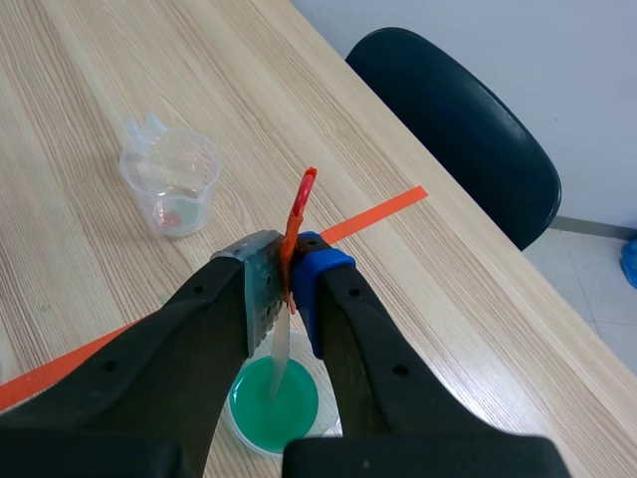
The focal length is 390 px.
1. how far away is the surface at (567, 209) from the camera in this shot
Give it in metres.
1.526 m
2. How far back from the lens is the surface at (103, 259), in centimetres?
39.6 cm
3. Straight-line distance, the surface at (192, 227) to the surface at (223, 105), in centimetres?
21.4 cm
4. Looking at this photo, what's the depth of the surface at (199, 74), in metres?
0.569 m
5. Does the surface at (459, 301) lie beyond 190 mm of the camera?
yes
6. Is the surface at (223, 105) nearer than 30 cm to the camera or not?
no
